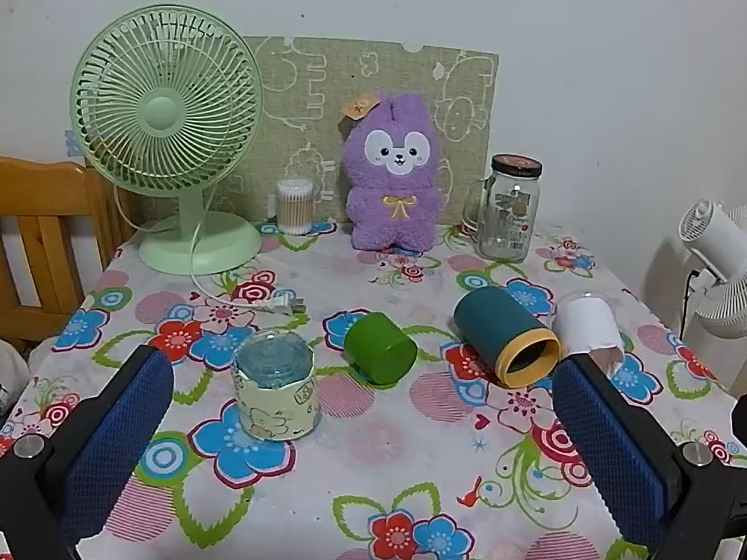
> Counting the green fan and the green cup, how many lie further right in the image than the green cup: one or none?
None.
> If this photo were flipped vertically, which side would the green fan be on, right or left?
Left.
